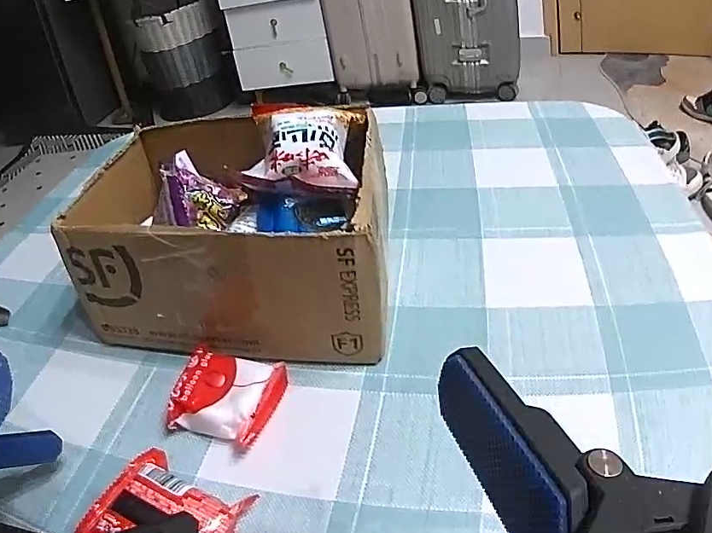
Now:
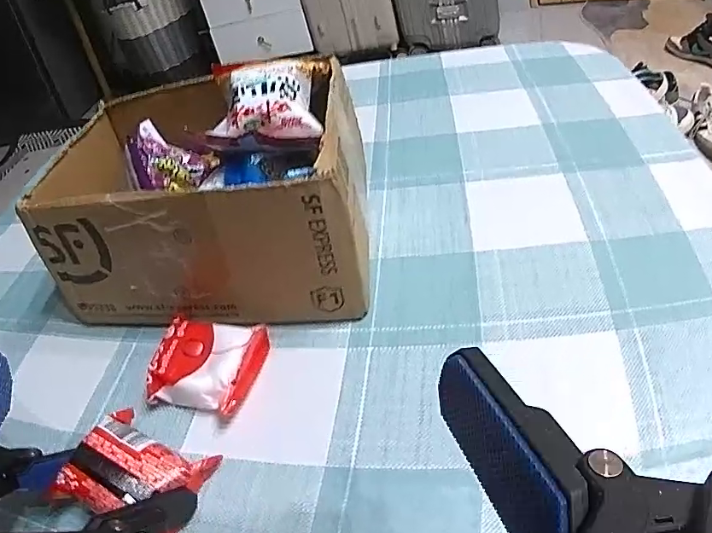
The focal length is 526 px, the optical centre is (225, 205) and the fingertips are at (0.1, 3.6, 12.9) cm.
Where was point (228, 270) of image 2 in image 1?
[254, 307]
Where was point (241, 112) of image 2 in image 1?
[280, 157]
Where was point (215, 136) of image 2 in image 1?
[252, 177]
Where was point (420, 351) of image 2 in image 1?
[430, 399]
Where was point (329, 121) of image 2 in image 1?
[366, 176]
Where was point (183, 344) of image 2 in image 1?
[206, 375]
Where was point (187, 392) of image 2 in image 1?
[207, 421]
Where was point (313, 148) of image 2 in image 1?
[347, 199]
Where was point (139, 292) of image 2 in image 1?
[165, 320]
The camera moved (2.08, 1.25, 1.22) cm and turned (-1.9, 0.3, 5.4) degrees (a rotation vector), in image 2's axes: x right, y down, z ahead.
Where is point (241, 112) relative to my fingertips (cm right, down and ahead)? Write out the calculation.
Match in image 1: (280, 157)
Lens distortion: small
Corrected for the turn = (280, 157) rotated by (1.9, -0.3, -5.4) degrees = (272, 135)
Parallax in x = 272 − 241 = 31 px
Pixels from centre = 272 − 225 = 47 px
Depth = (focal length × move right − pixels from centre × move ahead) / parallax = (526 × 2.08 − 47 × 1.22) / 31 = (1094.08 − 57.34) / 31 = 1036.74 / 31 = 33.4 cm
Right of the camera = (x − centre x) × depth / focal length = (241 − 225) × 33.4 / 526 = 1.0 cm
Down from the camera = (y − centre y) × depth / focal length = (112 − 205) × 33.4 / 526 = -5.9 cm
Offset = (right, down, depth) − fingertips = (1.0, -5.9, 33.4) − (0.1, 3.6, 12.9) = (0.9, -9.5, 20.5) cm
Between the fingers? no
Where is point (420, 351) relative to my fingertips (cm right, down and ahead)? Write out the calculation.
Match in image 1: (430, 399)
Lens distortion: too large to triangulate
Depth by eye ≈ 27.6 cm
Right of the camera ≈ 11.1 cm
Down from the camera ≈ 8.3 cm
Offset = (right, down, depth) − fingertips = (11.1, 8.3, 27.6) − (0.1, 3.6, 12.9) = (11.0, 4.7, 14.7) cm
Between the fingers? no
